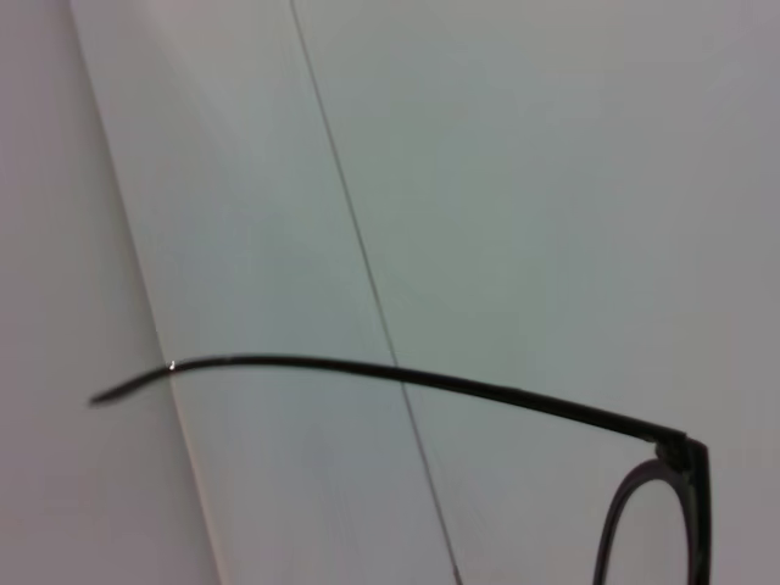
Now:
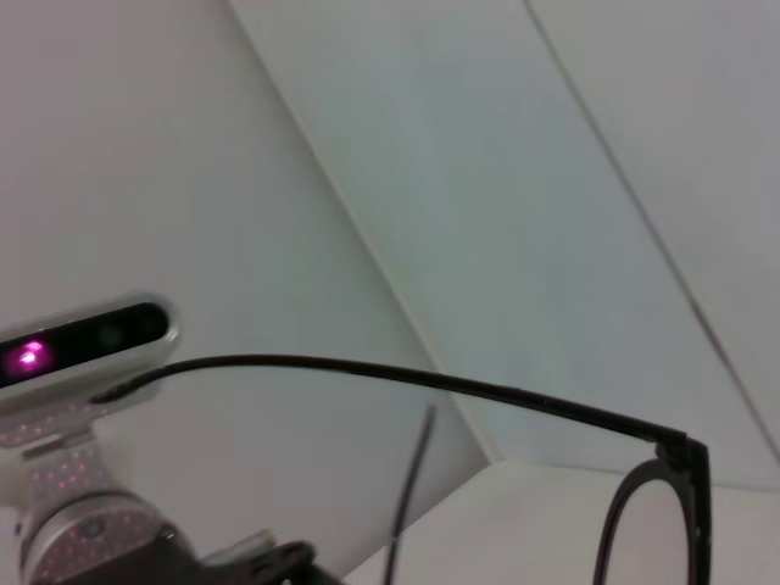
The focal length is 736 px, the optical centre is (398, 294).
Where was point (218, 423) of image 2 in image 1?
out of view
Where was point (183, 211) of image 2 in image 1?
out of view
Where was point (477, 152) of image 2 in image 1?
[303, 380]
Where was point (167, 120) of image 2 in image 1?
[12, 269]
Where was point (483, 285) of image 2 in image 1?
[281, 500]
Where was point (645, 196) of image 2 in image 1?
[432, 463]
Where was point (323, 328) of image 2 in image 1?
[109, 508]
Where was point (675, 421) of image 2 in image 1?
out of view
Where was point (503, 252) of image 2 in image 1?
[307, 475]
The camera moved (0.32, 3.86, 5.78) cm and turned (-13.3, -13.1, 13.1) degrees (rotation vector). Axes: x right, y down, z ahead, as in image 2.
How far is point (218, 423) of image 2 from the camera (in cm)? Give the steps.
Match in image 1: out of view, so can't triangulate
Depth by eye ≈ 74.3 cm
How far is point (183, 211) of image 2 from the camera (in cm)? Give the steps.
Match in image 1: out of view, so can't triangulate
Depth by eye ≈ 75.1 cm
